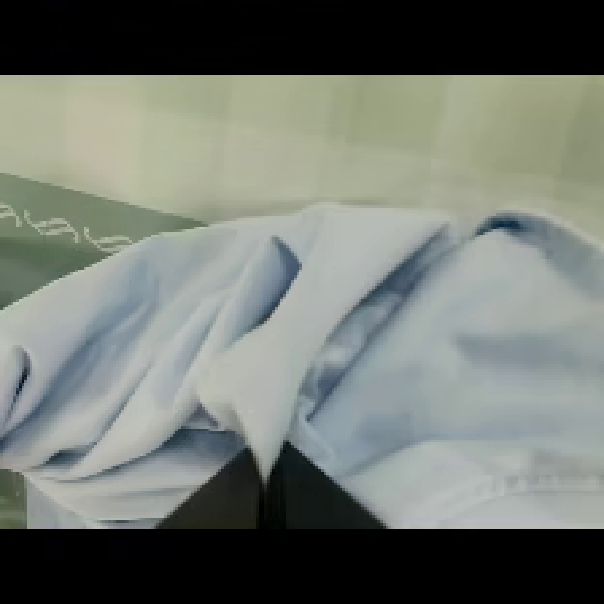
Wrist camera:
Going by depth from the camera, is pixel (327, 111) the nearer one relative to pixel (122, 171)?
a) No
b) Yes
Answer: b)
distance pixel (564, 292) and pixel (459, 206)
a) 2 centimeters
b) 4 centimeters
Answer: b)
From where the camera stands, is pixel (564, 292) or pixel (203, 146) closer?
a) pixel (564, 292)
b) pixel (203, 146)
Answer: a)
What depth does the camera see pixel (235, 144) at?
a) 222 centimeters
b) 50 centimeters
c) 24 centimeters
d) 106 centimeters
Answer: c)
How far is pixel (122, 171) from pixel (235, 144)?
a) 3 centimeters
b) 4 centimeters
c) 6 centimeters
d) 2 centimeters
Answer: c)
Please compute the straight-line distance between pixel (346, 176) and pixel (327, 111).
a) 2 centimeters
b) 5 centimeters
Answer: a)
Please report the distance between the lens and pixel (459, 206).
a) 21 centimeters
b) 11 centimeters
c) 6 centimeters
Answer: a)
